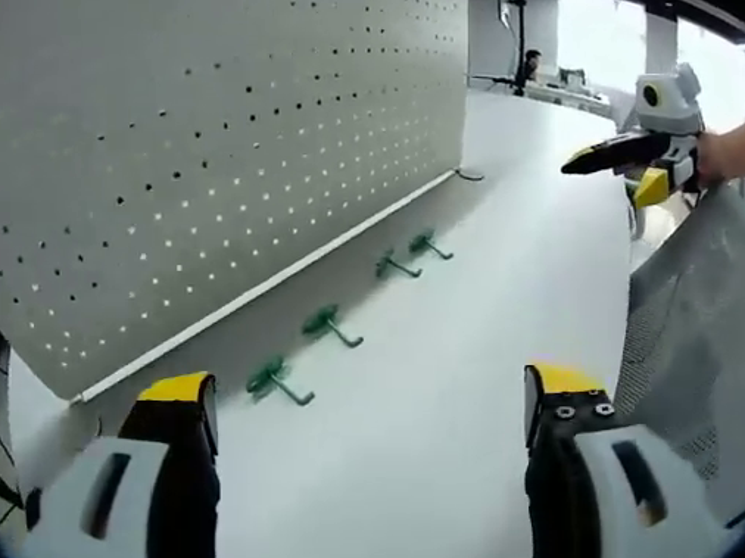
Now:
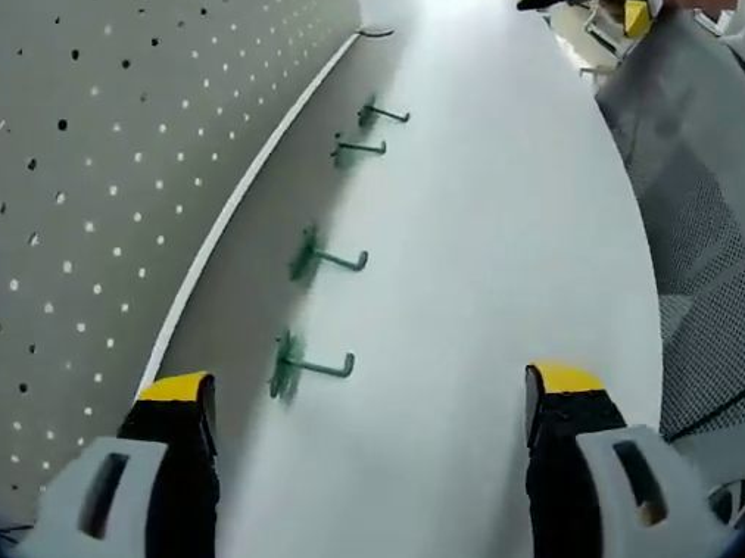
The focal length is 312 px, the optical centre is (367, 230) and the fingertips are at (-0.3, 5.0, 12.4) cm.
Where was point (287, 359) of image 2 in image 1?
[271, 375]
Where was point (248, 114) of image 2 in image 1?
[315, 219]
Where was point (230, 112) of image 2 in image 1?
[300, 214]
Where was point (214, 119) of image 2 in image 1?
[284, 216]
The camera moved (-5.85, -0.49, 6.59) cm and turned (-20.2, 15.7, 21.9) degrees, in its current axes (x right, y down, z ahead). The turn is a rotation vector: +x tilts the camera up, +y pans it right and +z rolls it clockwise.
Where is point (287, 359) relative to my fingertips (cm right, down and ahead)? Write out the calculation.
In image 1: (271, 375)
Lens distortion: large, but it mostly cancels out here
With the camera's turn undone = (271, 375) rotated by (20.2, -15.7, -21.9) degrees = (229, 306)
Shift in x = 229 − 287 = -58 px
Pixels from centre = 229 − 367 = -138 px
Depth = (focal length × move right − pixels from centre × move ahead) ÷ shift = (312 × (-5.85) − (-138) × 6.59) ÷ (-58) = (-1825.2 − (-909.42)) ÷ (-58) = -915.78 ÷ (-58) = 15.8 cm
Right of the camera ≈ -4.5 cm
Down from the camera ≈ 7.2 cm
Offset = (right, down, depth) − fingertips = (-4.5, 7.2, 15.8) − (-0.3, 5.0, 12.4) = (-4.2, 2.2, 3.4) cm
Would the fingertips close on that exact spot? no
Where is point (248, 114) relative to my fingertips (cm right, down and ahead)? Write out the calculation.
In image 1: (315, 219)
Lens distortion: too large to triangulate
Depth by eye ≈ 24.4 cm
Right of the camera ≈ -10.4 cm
Down from the camera ≈ -10.1 cm
Offset = (right, down, depth) − fingertips = (-10.4, -10.1, 24.4) − (-0.3, 5.0, 12.4) = (-10.1, -15.1, 12.0) cm
Would the fingertips close on that exact spot? no
